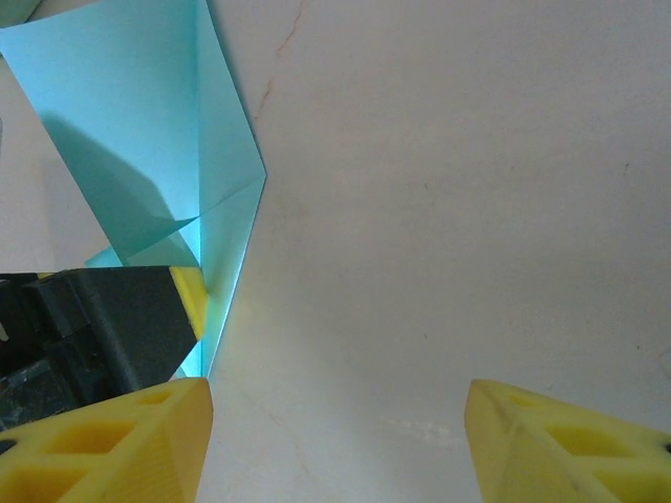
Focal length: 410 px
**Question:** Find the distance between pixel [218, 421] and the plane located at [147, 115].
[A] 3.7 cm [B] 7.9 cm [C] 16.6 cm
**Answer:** [C] 16.6 cm

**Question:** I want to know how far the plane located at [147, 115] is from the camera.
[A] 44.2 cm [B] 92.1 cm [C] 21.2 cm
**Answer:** [C] 21.2 cm

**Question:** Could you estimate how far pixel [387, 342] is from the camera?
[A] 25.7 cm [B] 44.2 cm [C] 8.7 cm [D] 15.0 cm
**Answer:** [D] 15.0 cm

